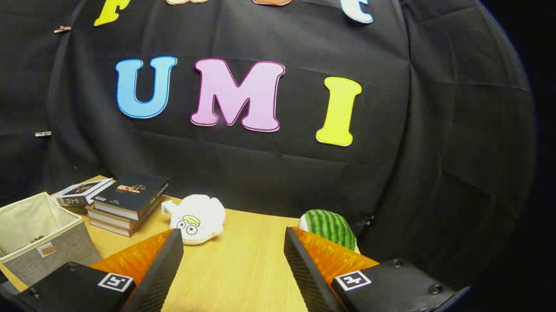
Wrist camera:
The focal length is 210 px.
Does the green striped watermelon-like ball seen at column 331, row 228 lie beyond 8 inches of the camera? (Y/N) Y
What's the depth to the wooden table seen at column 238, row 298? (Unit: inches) 14.3 inches
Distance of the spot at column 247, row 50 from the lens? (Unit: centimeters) 73.7 centimeters
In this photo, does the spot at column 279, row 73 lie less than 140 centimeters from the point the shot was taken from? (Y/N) Y
